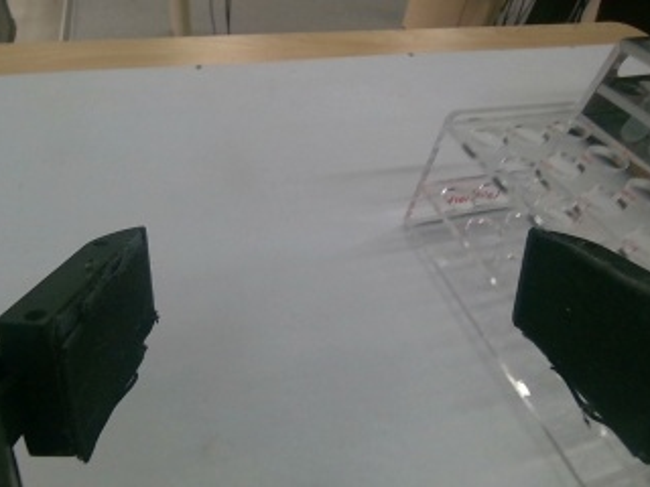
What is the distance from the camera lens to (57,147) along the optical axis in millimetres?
260

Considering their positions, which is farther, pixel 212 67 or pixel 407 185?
pixel 212 67

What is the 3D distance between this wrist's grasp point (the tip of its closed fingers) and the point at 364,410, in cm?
9.8

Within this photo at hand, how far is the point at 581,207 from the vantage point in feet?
0.628

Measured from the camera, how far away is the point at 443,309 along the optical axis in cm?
22.5

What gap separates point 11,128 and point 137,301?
25.9 centimetres

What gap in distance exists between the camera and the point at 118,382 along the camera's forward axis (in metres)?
0.077

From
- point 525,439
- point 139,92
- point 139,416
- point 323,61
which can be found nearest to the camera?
point 139,416

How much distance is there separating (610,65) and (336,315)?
0.274m

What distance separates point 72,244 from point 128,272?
0.162 metres

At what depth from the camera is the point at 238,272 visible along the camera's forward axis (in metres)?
0.219

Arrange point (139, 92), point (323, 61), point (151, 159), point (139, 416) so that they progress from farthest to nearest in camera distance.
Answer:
1. point (323, 61)
2. point (139, 92)
3. point (151, 159)
4. point (139, 416)

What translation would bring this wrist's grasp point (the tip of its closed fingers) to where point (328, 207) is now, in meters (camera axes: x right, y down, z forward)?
(0.001, -0.023, 0.150)

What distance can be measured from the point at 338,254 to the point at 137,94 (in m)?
0.198

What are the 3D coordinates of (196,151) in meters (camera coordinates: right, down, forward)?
(-0.083, -0.060, 0.278)

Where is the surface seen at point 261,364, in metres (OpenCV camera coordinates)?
(-0.028, 0.052, 0.188)

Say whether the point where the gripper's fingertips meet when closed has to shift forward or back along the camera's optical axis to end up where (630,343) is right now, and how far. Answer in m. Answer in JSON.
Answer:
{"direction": "back", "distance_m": 0.035}

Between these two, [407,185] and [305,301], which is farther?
[407,185]

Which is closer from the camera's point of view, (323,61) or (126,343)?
(126,343)

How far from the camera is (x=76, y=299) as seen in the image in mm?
65

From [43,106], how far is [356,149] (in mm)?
217

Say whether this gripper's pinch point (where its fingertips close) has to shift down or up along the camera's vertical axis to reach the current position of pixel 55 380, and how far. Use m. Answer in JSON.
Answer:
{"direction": "down", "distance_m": 0.018}

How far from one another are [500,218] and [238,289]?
16.7cm

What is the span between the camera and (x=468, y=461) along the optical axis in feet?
0.577

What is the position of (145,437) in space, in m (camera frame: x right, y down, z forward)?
(-0.067, 0.073, 0.159)

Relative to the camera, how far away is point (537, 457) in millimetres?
182

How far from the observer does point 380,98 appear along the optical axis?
361mm
